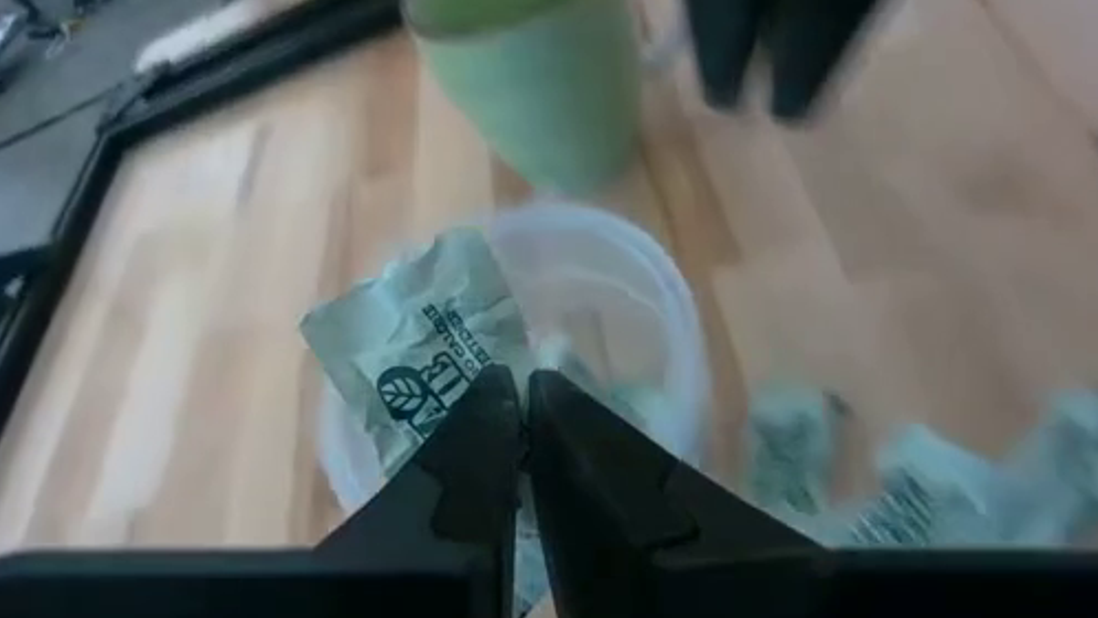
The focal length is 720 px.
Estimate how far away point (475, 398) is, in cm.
9.4
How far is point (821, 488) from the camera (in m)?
0.209
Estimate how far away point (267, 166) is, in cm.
46.8
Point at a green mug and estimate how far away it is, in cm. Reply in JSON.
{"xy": [519, 14], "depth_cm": 25.2}
